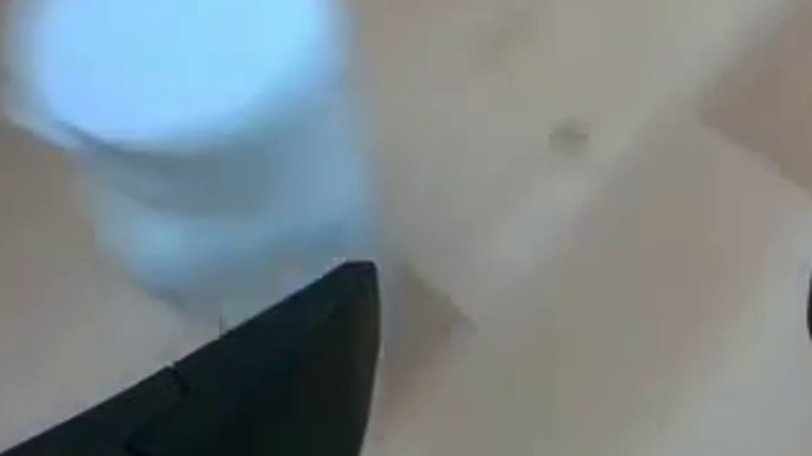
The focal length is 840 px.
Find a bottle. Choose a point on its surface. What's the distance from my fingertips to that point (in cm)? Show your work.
Where the fingertips would meet: pixel (593, 299), depth: about 11.0 cm
Bottle: pixel (186, 65), depth: about 10.6 cm
Ahead = object depth - fingertip depth = 10.6 - 11.0 = -0.4 cm
Right of the fingertips: about -5.2 cm
Down from the fingertips: about -3.0 cm
Total distance = sqrt(ahead^2 + right^2 + down^2) = sqrt((-0.4)^2 + (-5.2)^2 + (-3.0)^2) = 6.0 cm
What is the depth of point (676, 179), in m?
0.195
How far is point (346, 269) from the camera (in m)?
0.103
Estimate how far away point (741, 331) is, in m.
0.178
